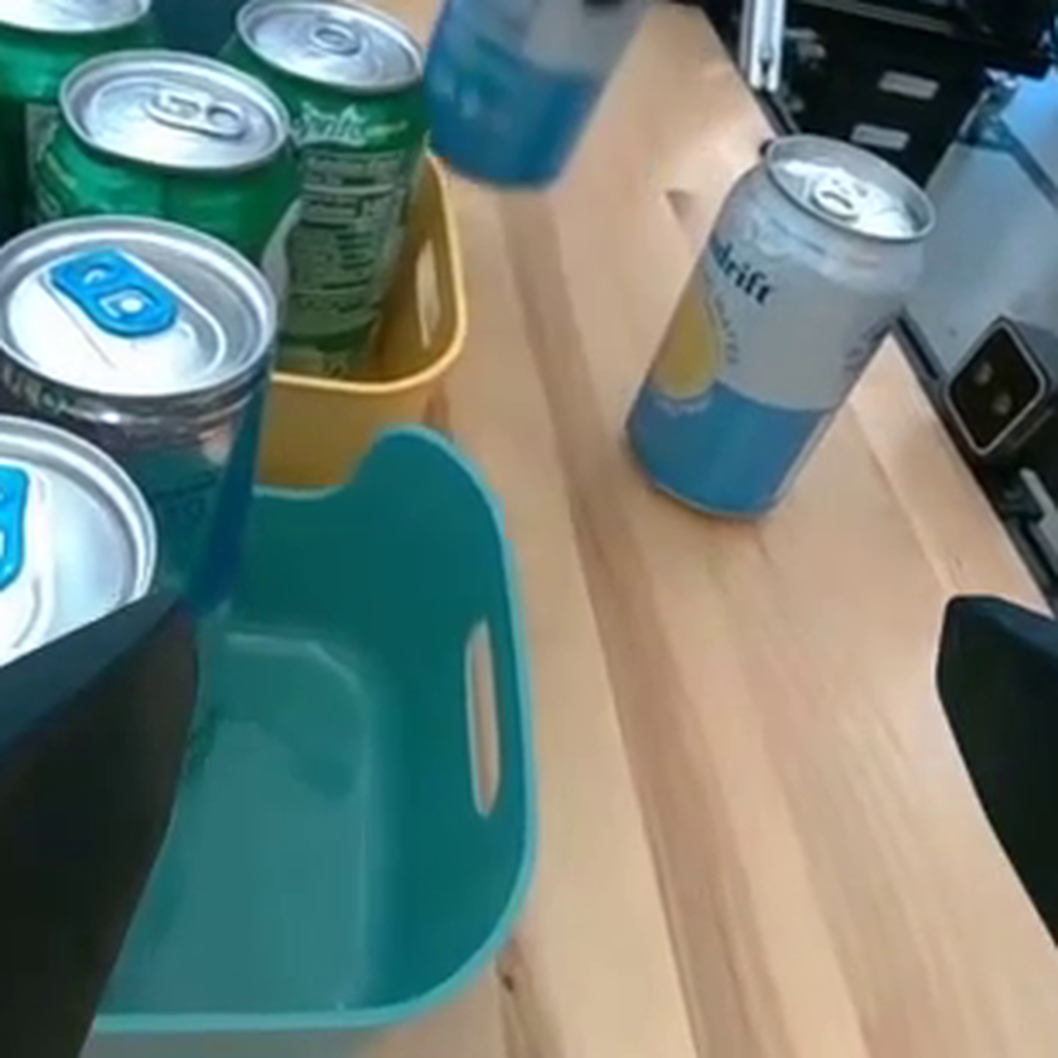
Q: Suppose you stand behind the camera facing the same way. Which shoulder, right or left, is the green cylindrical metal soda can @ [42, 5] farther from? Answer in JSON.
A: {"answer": "right"}
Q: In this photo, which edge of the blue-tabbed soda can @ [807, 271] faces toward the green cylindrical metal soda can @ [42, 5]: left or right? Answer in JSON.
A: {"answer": "left"}
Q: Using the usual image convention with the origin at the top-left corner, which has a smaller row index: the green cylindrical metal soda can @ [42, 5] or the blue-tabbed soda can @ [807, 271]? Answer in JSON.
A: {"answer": "the green cylindrical metal soda can"}
